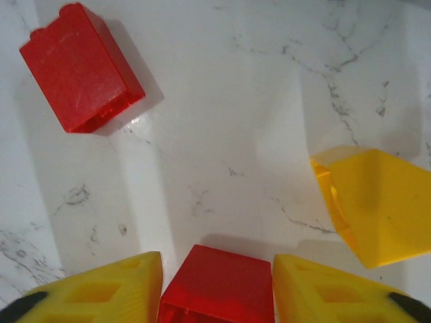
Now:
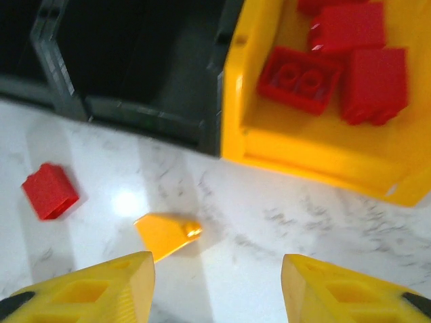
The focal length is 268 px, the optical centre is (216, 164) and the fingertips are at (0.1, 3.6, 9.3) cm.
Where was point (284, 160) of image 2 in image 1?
out of view
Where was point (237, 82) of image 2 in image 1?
out of view
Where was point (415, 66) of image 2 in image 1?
out of view
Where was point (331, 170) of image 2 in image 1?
out of view
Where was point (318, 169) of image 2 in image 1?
out of view
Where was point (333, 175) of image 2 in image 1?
out of view
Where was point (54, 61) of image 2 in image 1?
out of view
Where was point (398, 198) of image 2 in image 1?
out of view
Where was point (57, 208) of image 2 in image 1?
[100, 114]
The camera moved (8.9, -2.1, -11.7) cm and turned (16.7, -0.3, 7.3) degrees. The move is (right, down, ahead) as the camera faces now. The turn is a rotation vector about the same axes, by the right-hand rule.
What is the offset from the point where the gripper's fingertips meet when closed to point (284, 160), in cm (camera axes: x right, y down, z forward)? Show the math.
Same point in image 1: out of view, so can't triangulate
Estimated depth: about 16.6 cm
Right of the camera = (x - centre x) * depth / focal length = (284 - 216) * 16.6 / 268 = 4.2 cm
Down from the camera = (y - centre y) * depth / focal length = (160 - 164) * 16.6 / 268 = -0.2 cm
From the fingertips = (right, down, depth) - fingertips = (4.2, -0.2, 16.6) - (0.1, 3.6, 9.3) = (4.1, -3.8, 7.3) cm
Between the fingers? no
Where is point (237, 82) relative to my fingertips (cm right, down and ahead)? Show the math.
Same point in image 1: out of view, so can't triangulate
Estimated depth: about 14.0 cm
Right of the camera = (x - centre x) * depth / focal length = (237 - 216) * 14.0 / 268 = 1.1 cm
Down from the camera = (y - centre y) * depth / focal length = (82 - 164) * 14.0 / 268 = -4.3 cm
From the fingertips = (right, down, depth) - fingertips = (1.1, -4.3, 14.0) - (0.1, 3.6, 9.3) = (1.0, -7.9, 4.7) cm
Between the fingers? no
